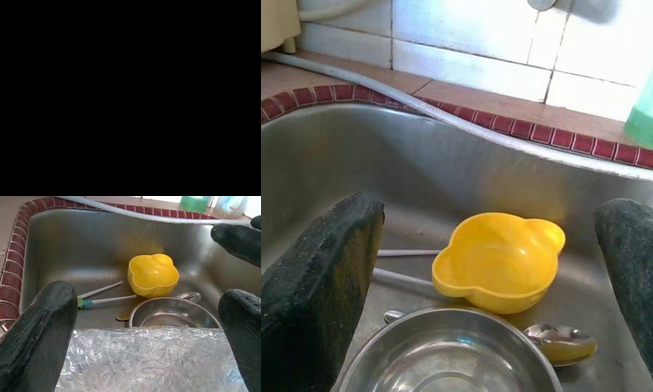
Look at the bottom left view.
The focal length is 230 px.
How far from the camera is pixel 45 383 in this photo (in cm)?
6.9

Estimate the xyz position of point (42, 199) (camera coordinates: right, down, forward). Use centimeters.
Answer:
(-14.8, -15.9, 36.8)

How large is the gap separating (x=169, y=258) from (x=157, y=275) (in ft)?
0.221

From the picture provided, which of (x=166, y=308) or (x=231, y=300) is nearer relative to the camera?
(x=231, y=300)

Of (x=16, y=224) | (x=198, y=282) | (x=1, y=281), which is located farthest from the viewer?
(x=198, y=282)

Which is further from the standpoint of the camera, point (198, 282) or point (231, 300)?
point (198, 282)

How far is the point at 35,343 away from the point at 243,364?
0.073 m

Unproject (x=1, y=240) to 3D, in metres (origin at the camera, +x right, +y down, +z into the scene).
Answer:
(-0.143, -0.060, 0.244)

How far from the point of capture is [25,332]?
6.4 cm

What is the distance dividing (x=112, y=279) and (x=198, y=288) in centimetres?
20.8

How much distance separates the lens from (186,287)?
0.530m

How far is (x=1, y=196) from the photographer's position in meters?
0.338

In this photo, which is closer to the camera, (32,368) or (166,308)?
(32,368)

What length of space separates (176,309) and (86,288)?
0.610 feet

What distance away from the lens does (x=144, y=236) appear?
0.460 metres

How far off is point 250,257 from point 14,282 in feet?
0.728

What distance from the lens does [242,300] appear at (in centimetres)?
8.7

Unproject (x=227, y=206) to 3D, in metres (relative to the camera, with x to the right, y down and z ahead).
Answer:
(0.227, -0.206, 0.515)

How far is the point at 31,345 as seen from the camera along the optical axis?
0.061 m

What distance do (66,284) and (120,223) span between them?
1.151 ft

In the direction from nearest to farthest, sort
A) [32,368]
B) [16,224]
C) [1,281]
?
[32,368] < [1,281] < [16,224]

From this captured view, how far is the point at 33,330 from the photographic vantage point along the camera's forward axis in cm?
6.5

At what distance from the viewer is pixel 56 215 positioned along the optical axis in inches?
14.88
